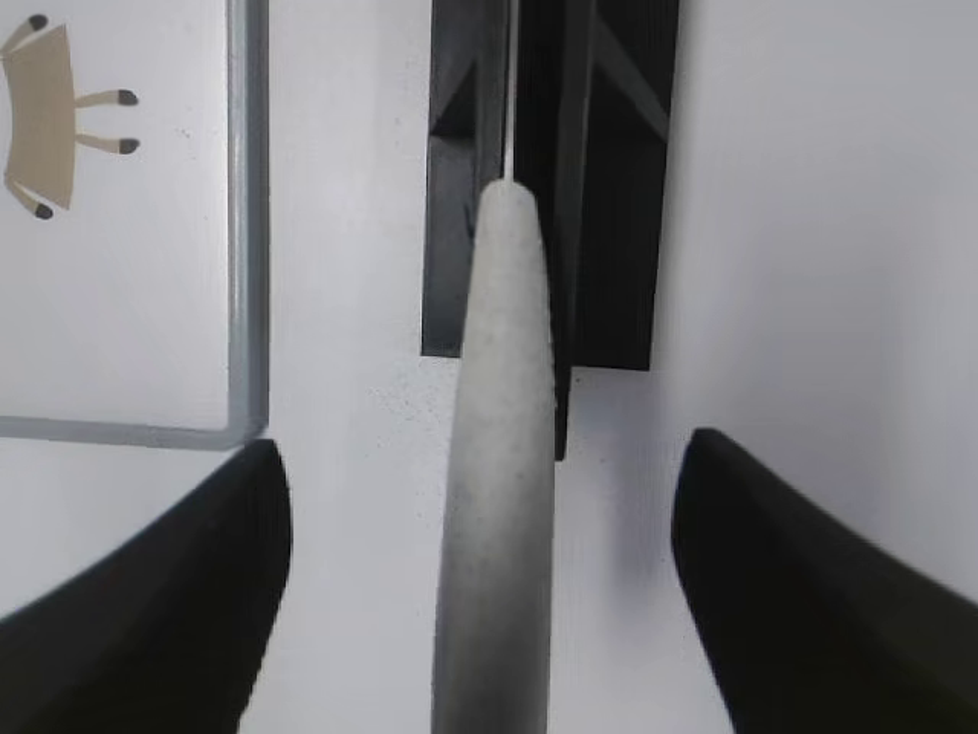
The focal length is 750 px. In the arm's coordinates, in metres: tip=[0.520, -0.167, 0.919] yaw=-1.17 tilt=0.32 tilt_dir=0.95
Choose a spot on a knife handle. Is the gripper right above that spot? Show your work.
Knife handle: at (498, 459)
Where the gripper would land: (484, 496)
Error right in the picture ≈ 0.003 m
Error up in the picture ≈ 0.007 m
Picture right, in the arm's axes = (cos(yaw), sin(yaw)) = (cos(-1.17), sin(-1.17)) = (0.390, -0.921)
Picture up, in the arm's axes = (-sin(yaw), cos(yaw)) = (0.921, 0.390)
Move = error right × picture right + error up × picture up = 0.003 × (0.390, -0.921) + 0.007 × (0.921, 0.390) = (0.008, 0.000) m
Target = tip + move = (0.520, -0.167) + (0.008, 0.000) = (0.528, -0.167) m
Distance to move = √(0.008² + 0.000²) = 0.008 m
Lined up (within 0.02 m)? 0.008 < 0.02, so yes
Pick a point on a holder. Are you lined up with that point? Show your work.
Holder: at (610, 184)
Where the gripper would land: (484, 496)
Error right in the picture ≈ 0.021 m
Error up in the picture ≈ 0.055 m
Picture right, in the arm's axes = (cos(yaw), sin(yaw)) = (cos(-1.17), sin(-1.17)) = (0.390, -0.921)
Picture up, in the arm's axes = (-sin(yaw), cos(yaw)) = (0.921, 0.390)
Move = error right × picture right + error up × picture up = 0.021 × (0.390, -0.921) + 0.055 × (0.921, 0.390) = (0.059, 0.002) m
Target = tip + move = (0.520, -0.167) + (0.059, 0.002) = (0.579, -0.165) m
Distance to move = √(0.059² + 0.002²) = 0.059 m
Lined up (within 0.02 m)? 0.059 ≥ 0.02, so no
